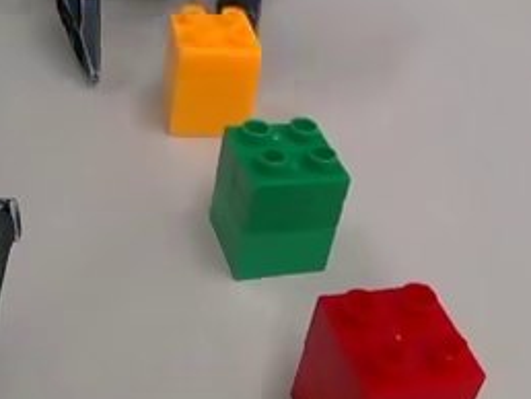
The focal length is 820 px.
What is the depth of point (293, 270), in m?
0.24
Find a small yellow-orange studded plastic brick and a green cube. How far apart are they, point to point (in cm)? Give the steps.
Small yellow-orange studded plastic brick: at (213, 50), depth ≈ 27.7 cm
Green cube: at (282, 179), depth ≈ 22.3 cm
Offset across the image ≈ 4.9 cm
Depth offset = 27.7 − 22.3 = 5.4 cm
Total distance = √(offset across the image² + depth offset²) = √(4.9² + 5.4²) = 7.3 cm
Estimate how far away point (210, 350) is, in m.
0.21
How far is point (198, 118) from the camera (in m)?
0.29
